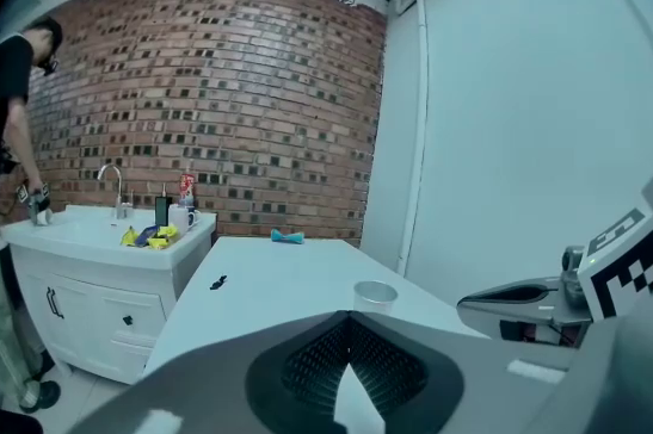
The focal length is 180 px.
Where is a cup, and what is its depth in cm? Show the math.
Pixel: (373, 295)
Endpoints: (355, 295), (394, 299)
Size in the image = √((394 − 355)² + (299 − 295)²) = 39 px
Actual size ≈ 6.8 cm
Depth = focal length × actual size ÷ size in the image = 180 × 6.8 ÷ 39 = 31.4 cm
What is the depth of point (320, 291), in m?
0.419
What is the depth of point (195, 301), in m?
0.278
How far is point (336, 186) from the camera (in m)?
1.015
